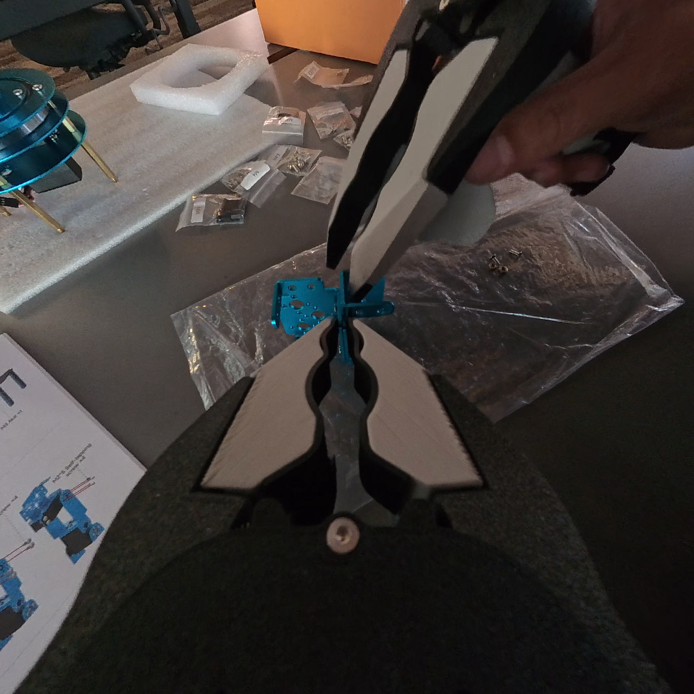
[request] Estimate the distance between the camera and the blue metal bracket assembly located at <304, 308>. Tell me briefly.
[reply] I'd say 16.0 centimeters.
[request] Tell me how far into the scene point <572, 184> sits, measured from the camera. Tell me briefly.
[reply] Roughly 17.1 centimeters from the viewpoint.
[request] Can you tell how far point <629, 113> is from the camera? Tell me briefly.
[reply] The depth is 11.1 centimeters.
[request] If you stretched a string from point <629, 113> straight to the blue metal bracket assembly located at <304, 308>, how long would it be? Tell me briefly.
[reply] Best guess: 15.5 centimeters.
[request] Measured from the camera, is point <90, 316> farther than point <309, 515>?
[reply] Yep.
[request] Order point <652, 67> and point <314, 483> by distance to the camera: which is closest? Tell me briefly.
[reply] Point <314, 483> is closer.
